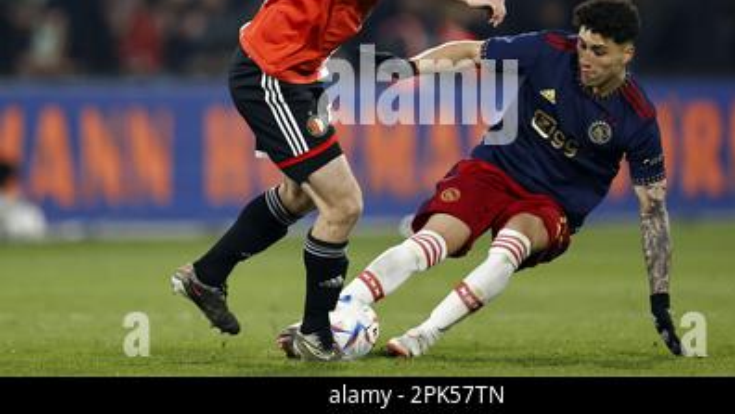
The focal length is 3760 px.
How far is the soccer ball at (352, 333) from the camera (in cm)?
1596.9
